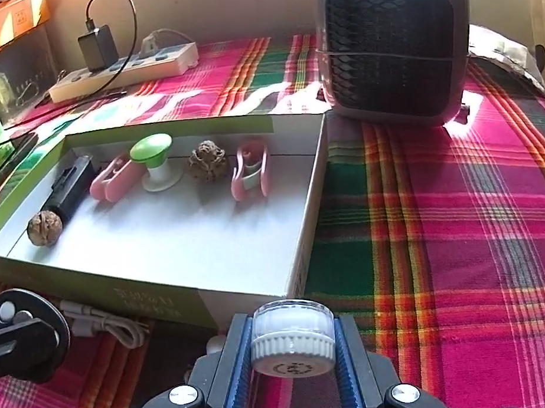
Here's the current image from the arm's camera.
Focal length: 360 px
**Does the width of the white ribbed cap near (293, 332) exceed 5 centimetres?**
No.

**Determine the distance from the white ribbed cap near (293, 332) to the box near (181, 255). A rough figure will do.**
12 centimetres.

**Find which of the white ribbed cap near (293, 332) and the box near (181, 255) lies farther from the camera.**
The box.

